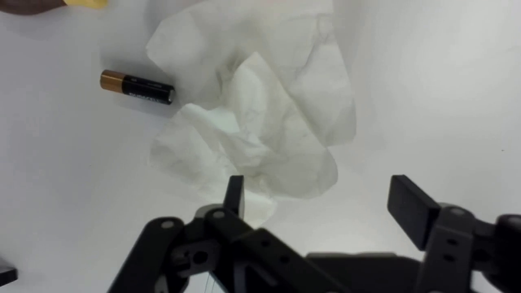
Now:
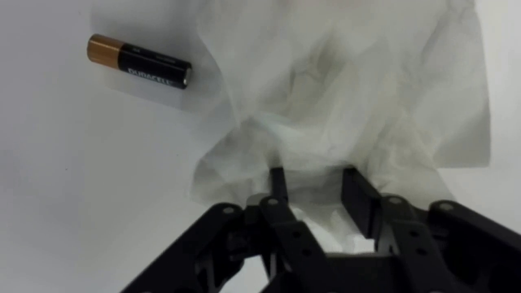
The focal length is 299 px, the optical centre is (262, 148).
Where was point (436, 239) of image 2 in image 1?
on the gripper
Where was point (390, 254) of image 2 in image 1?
on the gripper
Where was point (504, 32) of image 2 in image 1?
[389, 52]
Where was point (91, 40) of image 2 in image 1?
[102, 75]
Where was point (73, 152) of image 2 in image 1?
[94, 153]
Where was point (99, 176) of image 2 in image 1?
[114, 170]
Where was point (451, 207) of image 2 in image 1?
on the gripper
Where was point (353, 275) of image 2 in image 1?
on the gripper
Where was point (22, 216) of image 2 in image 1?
[59, 203]
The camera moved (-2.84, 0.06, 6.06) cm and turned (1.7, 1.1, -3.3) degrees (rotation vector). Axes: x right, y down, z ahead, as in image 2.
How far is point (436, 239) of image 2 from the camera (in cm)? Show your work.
Same point in image 1: it moves with the camera, so can't triangulate
Estimated depth ≈ 11.6 cm
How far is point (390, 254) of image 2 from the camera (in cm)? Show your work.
Same point in image 1: it moves with the camera, so can't triangulate
Estimated depth ≈ 9.7 cm
